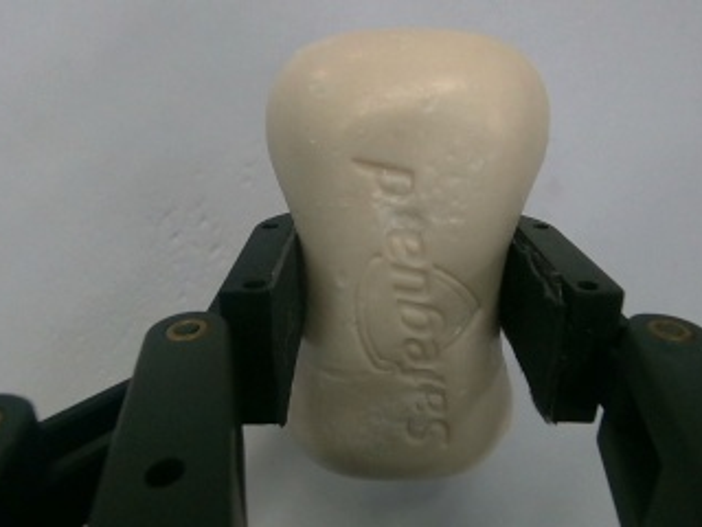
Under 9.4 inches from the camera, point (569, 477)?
yes
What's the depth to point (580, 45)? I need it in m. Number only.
0.16
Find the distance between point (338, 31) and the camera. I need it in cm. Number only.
15
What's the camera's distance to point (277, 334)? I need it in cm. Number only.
8
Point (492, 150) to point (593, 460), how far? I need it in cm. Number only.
11
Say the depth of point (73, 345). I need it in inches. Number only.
5
